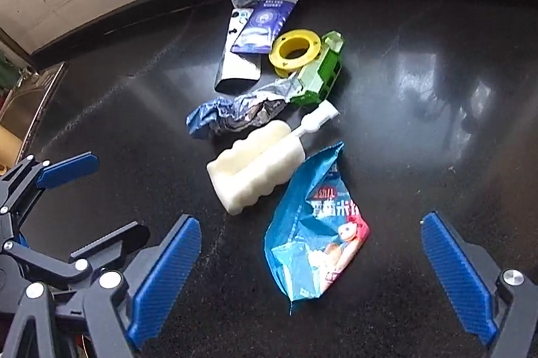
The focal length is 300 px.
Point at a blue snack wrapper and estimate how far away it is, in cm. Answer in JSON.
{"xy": [318, 236], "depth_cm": 21.8}
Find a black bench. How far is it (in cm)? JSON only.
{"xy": [530, 133], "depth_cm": 21.9}
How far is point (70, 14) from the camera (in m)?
0.475
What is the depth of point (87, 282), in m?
0.105
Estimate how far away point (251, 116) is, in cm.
27.2
